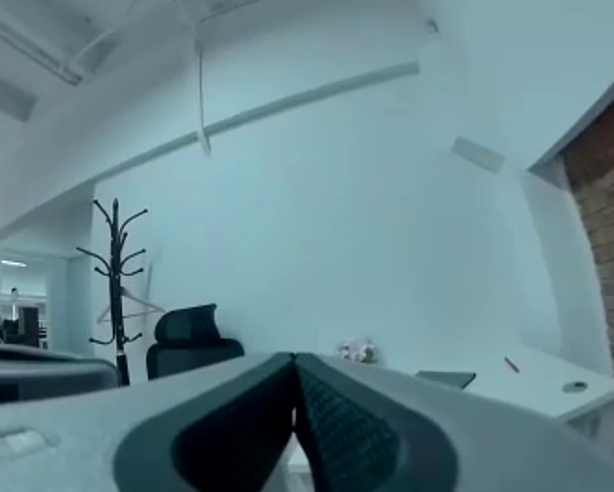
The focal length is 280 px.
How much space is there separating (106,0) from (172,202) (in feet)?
6.432

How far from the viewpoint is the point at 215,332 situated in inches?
45.99

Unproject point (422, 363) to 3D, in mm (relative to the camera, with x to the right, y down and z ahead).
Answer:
(488, 504, 1118)

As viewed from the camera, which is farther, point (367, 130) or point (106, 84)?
point (106, 84)

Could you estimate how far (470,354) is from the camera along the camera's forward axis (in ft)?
3.510

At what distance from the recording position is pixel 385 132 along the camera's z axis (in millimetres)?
1309

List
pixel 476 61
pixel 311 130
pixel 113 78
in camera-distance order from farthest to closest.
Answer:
pixel 113 78
pixel 311 130
pixel 476 61

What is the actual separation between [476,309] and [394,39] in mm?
1467

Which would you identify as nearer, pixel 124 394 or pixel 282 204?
pixel 124 394

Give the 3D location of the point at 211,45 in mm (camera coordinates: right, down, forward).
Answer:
(-702, -1475, 1671)

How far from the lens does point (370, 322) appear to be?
47.29 inches

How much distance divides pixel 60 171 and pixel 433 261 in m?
3.046

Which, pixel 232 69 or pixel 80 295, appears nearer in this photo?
pixel 232 69

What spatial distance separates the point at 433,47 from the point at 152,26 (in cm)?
238.4

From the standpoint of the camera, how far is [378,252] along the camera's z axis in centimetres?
123.7

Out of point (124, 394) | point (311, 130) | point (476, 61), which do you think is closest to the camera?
point (124, 394)

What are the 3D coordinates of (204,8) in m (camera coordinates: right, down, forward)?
(-0.843, -1.951, 1.721)

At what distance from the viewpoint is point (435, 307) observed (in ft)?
3.734

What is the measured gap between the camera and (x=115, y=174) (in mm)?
1804

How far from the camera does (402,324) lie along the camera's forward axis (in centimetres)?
116.5

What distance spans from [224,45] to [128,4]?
3.548 ft

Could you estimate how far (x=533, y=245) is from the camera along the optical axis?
3.149 ft

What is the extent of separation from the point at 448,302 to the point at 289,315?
707 millimetres
